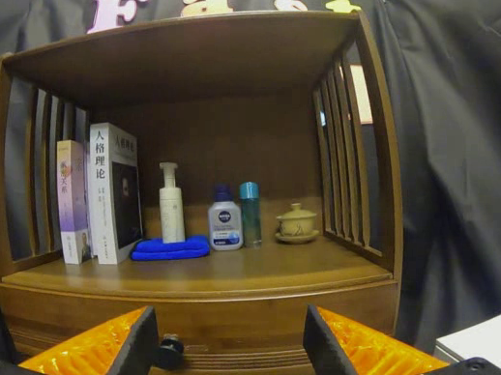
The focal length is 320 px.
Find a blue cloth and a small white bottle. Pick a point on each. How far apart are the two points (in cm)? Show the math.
Blue cloth: pixel (150, 249), depth ~ 53.4 cm
Small white bottle: pixel (172, 194), depth ~ 60.5 cm
Gap in the image plane ~ 11.3 cm
Depth gap = 60.5 - 53.4 = 7.1 cm
Straight-line distance = sqrt(gap in the image plane**2 + depth gap**2) = sqrt(11.3**2 + 7.1**2) = 13.3 cm
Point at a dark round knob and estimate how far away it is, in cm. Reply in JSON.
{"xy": [172, 346], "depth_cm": 31.3}
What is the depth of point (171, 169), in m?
0.621
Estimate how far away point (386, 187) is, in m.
0.352
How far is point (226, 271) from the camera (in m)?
0.443
